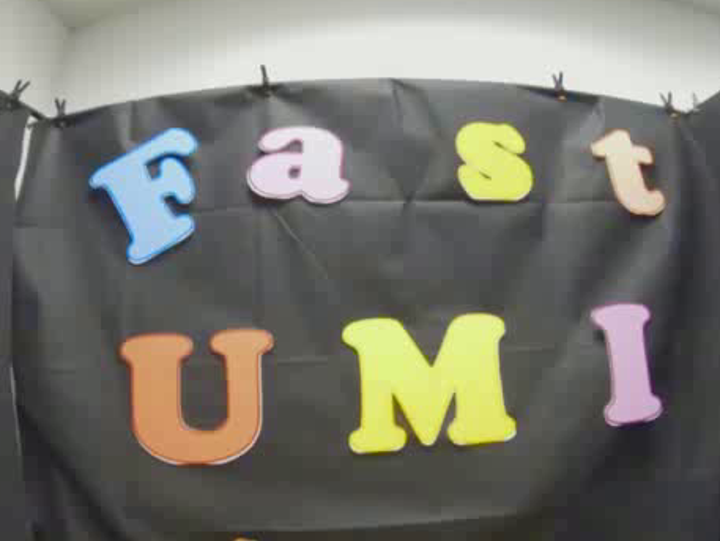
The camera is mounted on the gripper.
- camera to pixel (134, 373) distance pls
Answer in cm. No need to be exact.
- approximately 98 cm
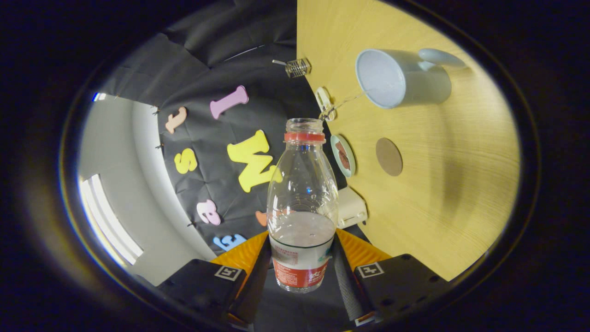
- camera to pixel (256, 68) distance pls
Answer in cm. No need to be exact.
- approximately 74 cm
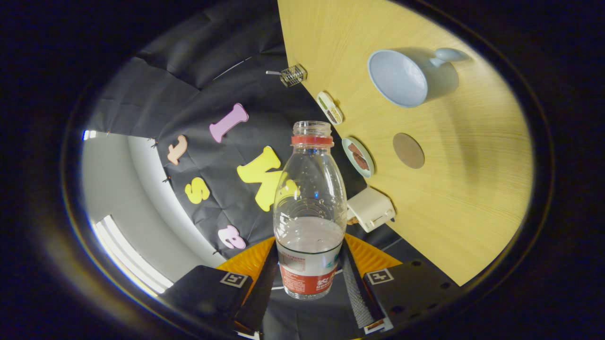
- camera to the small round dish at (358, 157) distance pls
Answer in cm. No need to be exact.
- approximately 57 cm
